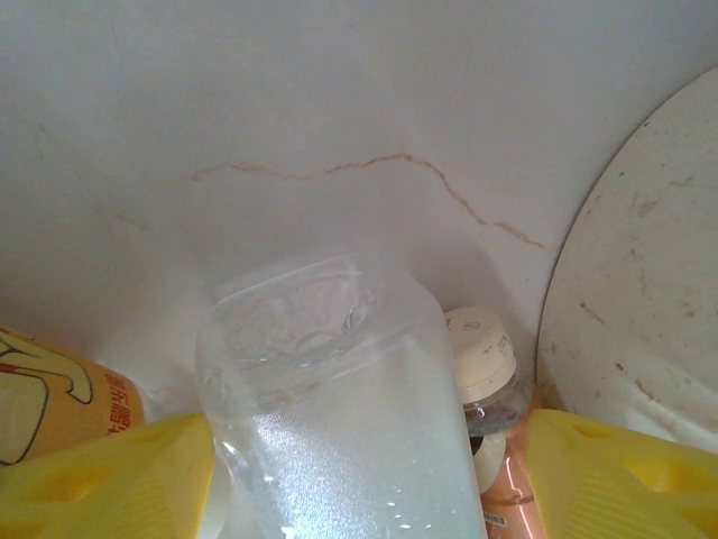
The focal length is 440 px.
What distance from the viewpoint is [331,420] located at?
97mm

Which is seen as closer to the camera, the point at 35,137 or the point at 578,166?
the point at 35,137

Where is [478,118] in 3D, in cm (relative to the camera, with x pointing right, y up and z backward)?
(3.8, 4.8, -14.0)

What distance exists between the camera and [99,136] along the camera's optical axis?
4.21 inches

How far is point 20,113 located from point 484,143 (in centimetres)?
12.6

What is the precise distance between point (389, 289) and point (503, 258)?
0.051m

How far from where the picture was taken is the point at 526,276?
0.166m

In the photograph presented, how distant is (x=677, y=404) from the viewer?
0.120 meters

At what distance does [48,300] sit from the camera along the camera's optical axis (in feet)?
0.374

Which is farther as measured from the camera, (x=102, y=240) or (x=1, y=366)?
(x=102, y=240)

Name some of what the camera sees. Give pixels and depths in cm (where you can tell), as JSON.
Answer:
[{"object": "clear bottle", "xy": [337, 416]}, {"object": "red-and-yellow labelled container", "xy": [45, 404], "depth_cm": 8.9}, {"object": "cream-capped bottle", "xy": [484, 354], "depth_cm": 13.1}]

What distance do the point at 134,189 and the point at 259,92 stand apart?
0.135ft

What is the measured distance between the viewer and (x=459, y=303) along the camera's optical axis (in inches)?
6.25

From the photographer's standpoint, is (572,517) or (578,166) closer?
(572,517)

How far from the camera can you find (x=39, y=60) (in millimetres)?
99

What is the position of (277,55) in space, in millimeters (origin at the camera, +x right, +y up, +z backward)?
(-21, 56, -115)

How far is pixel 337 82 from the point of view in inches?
4.80

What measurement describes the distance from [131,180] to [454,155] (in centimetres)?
9.4
